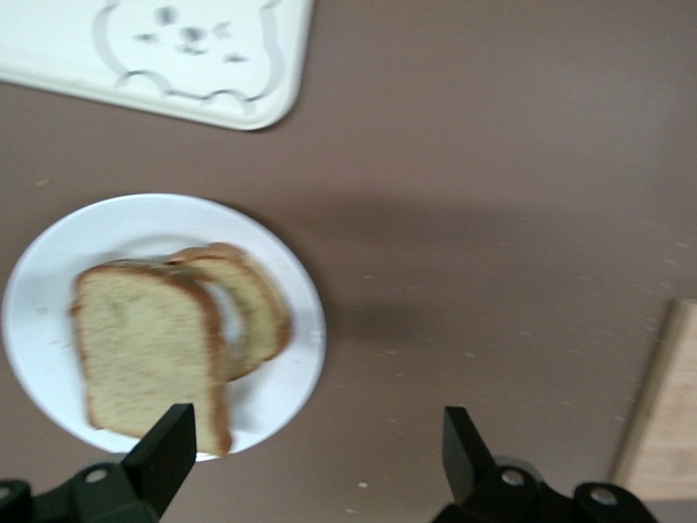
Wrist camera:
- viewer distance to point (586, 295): 38 cm
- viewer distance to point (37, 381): 31 cm
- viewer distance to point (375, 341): 37 cm
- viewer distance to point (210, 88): 29 cm
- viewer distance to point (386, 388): 39 cm
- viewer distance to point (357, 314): 36 cm
